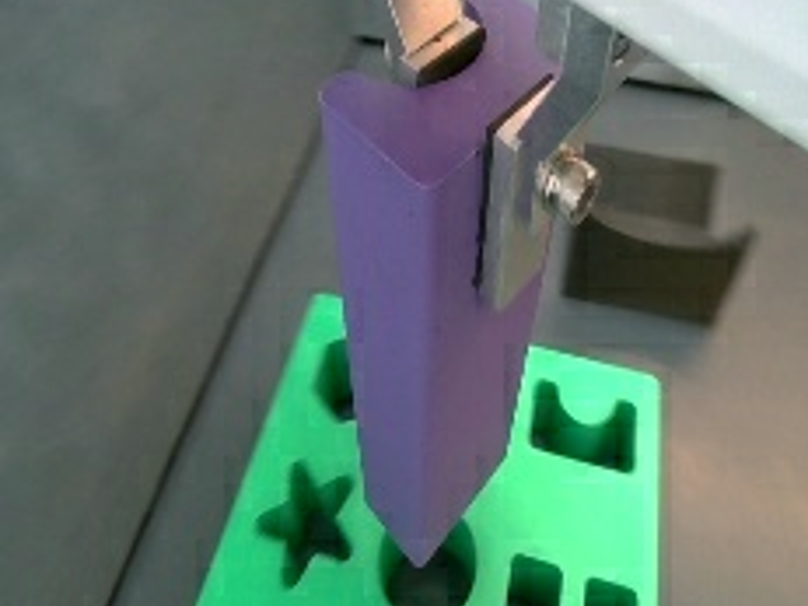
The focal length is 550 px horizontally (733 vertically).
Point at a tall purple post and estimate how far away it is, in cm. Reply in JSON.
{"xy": [435, 373], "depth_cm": 15.5}
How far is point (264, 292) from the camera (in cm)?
44.3
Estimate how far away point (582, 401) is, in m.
0.334
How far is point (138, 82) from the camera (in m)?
0.376
